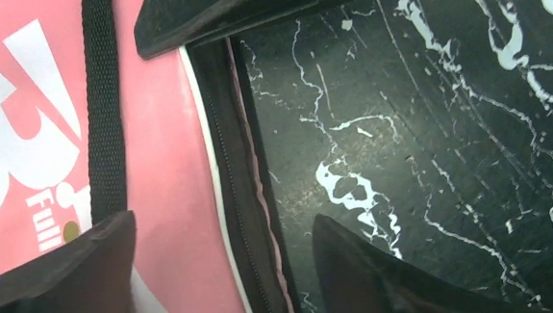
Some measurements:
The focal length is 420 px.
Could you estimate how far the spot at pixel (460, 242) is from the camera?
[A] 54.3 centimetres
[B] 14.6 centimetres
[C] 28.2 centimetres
[C] 28.2 centimetres
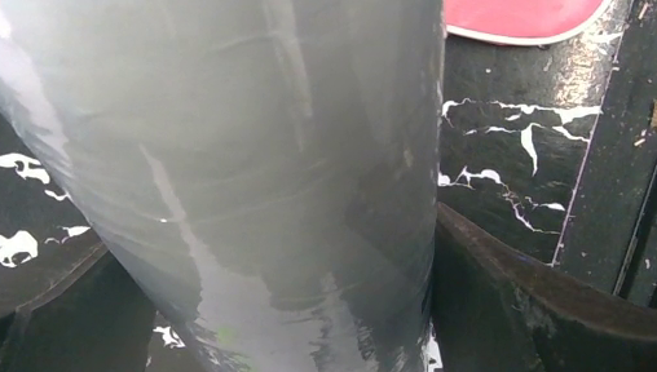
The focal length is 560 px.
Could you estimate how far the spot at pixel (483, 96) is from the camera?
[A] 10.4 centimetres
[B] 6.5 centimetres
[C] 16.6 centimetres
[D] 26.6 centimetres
[D] 26.6 centimetres
